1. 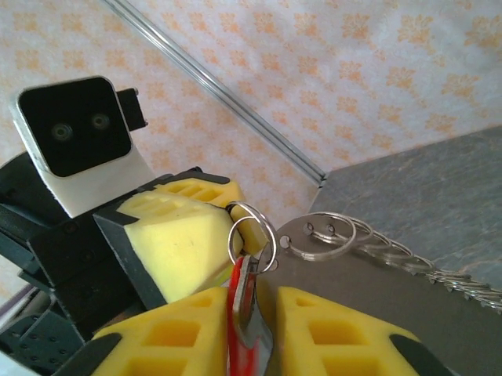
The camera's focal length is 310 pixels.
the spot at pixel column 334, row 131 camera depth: 78.0 cm
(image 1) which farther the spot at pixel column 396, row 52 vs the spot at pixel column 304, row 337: the spot at pixel column 396, row 52
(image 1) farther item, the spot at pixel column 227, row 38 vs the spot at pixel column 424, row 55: the spot at pixel column 227, row 38
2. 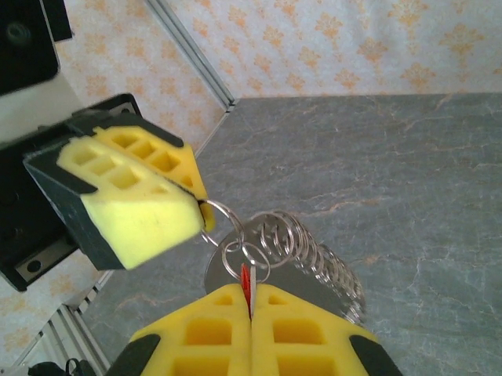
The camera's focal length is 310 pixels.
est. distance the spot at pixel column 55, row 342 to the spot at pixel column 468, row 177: 87.2 cm
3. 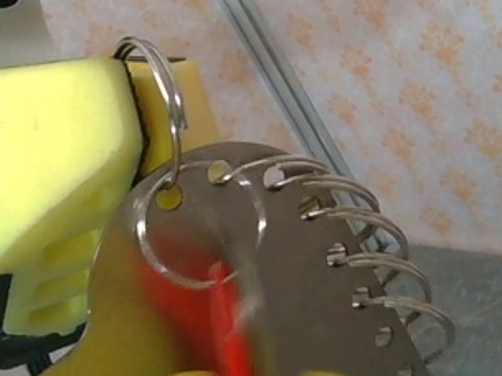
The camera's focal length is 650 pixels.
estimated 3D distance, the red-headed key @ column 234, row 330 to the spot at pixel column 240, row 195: 2.0 cm
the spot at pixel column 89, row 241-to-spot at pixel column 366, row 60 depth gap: 68.1 cm
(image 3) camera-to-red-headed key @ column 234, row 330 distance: 9.3 cm
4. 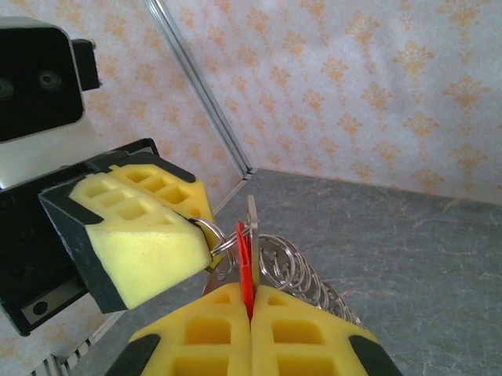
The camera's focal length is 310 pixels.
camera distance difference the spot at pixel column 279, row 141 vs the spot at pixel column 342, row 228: 19.2 cm
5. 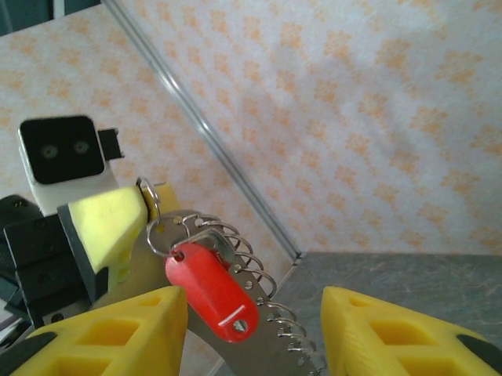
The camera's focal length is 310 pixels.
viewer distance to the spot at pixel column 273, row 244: 100.4 cm
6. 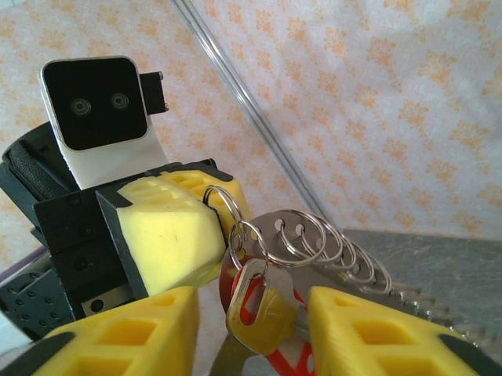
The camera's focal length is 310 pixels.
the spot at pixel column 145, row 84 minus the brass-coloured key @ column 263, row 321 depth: 7.6 cm
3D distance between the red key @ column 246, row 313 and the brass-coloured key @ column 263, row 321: 0.6 cm
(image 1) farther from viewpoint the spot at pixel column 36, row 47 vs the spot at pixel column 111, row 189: the spot at pixel column 36, row 47
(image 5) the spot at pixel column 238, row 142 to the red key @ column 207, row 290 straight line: 78.2 cm
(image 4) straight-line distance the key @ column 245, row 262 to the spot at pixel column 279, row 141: 77.9 cm
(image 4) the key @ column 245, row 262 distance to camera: 8.1 cm
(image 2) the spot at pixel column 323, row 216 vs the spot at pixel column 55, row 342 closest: the spot at pixel column 323, row 216
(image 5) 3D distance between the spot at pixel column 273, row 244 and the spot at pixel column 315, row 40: 64.9 cm
